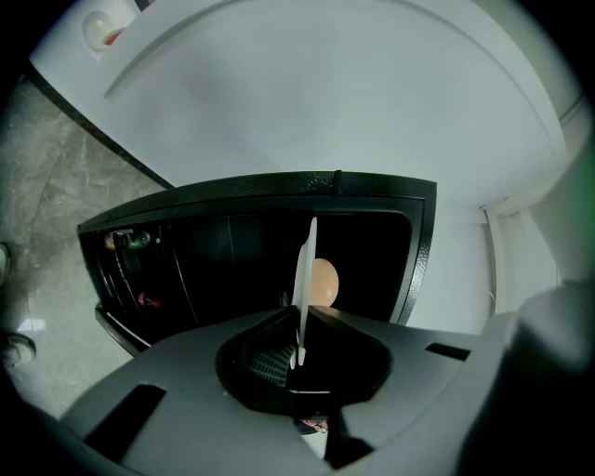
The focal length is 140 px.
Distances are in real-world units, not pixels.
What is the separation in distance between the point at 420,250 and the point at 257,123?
548mm

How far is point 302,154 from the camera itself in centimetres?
54.0

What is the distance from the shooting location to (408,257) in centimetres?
12.4

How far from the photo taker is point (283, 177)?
0.115m

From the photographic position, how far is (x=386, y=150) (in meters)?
0.480

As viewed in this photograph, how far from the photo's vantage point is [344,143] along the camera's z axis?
1.568ft

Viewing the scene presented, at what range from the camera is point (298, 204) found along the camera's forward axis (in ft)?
0.390

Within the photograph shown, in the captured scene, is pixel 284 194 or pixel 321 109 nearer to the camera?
pixel 284 194

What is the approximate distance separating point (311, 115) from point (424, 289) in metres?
1.234

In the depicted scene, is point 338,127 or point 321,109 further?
point 338,127

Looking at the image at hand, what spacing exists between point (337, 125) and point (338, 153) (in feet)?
0.447

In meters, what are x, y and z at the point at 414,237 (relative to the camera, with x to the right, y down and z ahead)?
(0.117, 0.000, 0.118)

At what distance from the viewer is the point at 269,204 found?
0.122 metres

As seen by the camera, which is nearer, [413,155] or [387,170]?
[413,155]

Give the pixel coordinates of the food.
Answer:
[323,283]

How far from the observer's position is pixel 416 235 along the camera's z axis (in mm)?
116

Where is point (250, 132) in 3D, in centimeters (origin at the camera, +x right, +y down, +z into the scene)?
(-16.8, -37.5, 41.6)

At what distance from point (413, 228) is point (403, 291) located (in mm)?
74
